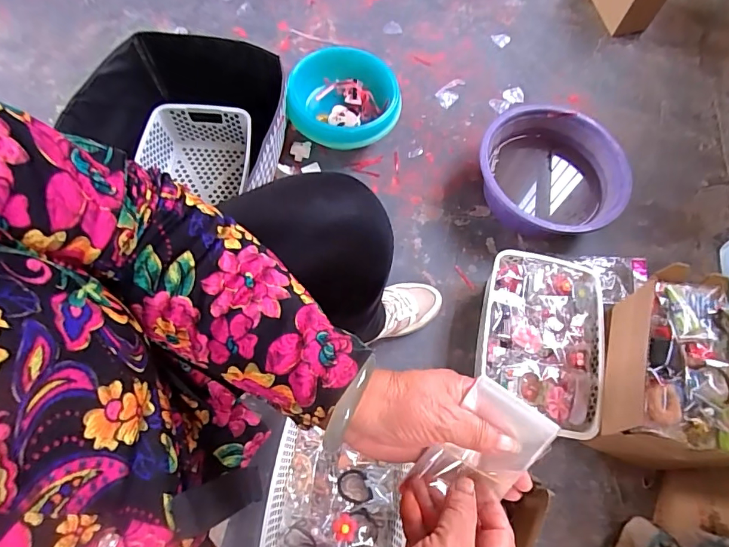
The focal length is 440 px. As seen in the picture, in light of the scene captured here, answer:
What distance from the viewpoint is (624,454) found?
71.2cm

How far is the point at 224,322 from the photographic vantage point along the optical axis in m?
0.30

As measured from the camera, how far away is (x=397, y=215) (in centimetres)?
92.5

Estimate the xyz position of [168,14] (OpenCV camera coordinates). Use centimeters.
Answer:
(-52.3, -69.4, 118.3)

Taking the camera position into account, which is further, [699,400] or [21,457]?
[699,400]

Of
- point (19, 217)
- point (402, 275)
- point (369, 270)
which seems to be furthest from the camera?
point (402, 275)

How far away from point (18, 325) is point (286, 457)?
56.0 centimetres

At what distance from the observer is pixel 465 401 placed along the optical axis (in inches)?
12.62

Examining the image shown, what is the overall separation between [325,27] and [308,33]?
47 mm

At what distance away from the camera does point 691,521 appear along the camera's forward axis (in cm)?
63.4

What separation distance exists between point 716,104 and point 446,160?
71.5 centimetres

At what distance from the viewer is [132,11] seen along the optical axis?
118.2cm

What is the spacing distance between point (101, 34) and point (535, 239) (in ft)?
3.73

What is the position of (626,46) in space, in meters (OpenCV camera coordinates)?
(0.677, -0.588, 1.143)

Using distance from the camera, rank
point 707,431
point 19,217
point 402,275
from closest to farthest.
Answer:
1. point 19,217
2. point 707,431
3. point 402,275

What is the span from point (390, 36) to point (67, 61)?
0.81 metres

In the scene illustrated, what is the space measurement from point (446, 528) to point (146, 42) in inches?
39.61

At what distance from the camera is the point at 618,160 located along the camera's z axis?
0.87 metres

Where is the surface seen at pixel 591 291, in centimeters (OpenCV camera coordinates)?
(39.7, 3.1, 77.4)

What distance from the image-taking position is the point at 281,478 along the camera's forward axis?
68.7 cm

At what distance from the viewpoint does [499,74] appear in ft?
3.60

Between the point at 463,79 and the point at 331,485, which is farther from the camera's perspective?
the point at 463,79
